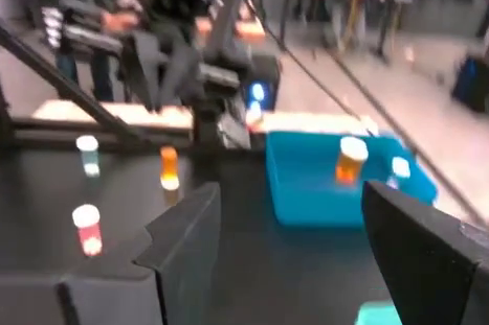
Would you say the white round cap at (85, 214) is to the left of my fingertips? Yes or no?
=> Yes.
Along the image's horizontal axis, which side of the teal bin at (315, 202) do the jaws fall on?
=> Left.
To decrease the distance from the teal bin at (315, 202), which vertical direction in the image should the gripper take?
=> Down.
